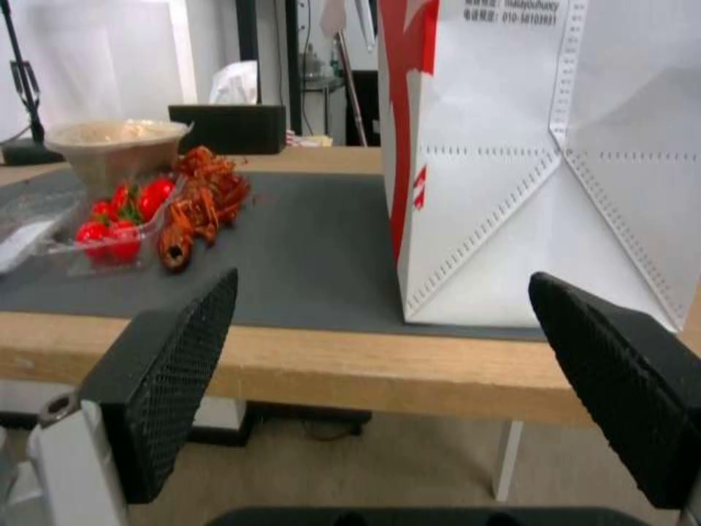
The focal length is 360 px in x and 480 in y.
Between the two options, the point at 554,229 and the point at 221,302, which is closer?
the point at 221,302

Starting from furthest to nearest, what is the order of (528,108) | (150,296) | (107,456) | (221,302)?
1. (150,296)
2. (528,108)
3. (221,302)
4. (107,456)

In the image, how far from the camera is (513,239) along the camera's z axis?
238 millimetres

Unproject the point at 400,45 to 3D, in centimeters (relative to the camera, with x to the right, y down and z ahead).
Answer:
(3.4, -11.5, 24.7)

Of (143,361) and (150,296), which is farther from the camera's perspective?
(150,296)

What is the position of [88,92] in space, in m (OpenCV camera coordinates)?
(-0.647, -0.318, 0.861)

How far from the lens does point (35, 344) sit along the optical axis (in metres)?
0.247

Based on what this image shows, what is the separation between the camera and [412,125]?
0.752 feet

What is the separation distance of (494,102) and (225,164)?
0.415m

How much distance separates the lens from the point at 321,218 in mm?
446

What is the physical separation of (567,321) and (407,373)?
0.129 meters

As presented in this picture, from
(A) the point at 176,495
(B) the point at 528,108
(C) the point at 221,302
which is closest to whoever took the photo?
(C) the point at 221,302

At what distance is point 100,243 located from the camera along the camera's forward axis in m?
0.314

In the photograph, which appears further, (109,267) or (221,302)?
(109,267)

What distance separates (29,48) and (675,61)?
1.189 m

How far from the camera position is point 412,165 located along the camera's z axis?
231mm

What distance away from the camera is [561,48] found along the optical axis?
0.205 meters

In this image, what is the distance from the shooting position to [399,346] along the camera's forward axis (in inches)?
9.49

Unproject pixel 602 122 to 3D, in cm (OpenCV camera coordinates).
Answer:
(15.4, -6.6, 21.5)

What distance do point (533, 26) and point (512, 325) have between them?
14.5cm

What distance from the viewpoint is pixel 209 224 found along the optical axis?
38.0cm

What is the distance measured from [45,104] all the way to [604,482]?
5.701 feet

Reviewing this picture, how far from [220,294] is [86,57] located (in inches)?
40.00
